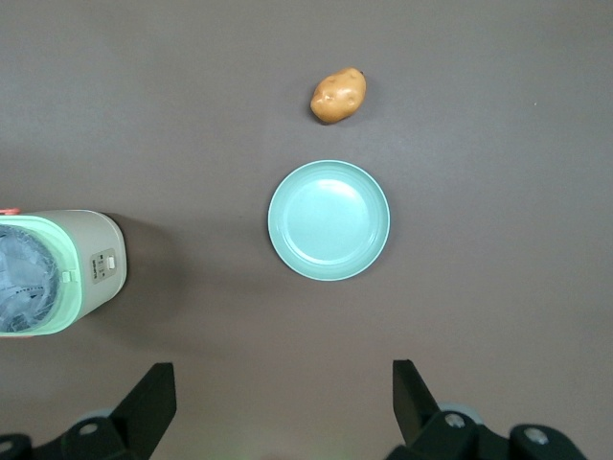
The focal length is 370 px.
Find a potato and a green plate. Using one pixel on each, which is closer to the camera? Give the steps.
Potato: at (339, 93), depth ≈ 54.8 cm
Green plate: at (329, 213), depth ≈ 61.7 cm
Comparison: 54.8 < 61.7
Closer to the camera: potato
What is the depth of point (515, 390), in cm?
66.4
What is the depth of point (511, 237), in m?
0.63
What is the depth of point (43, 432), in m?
0.69
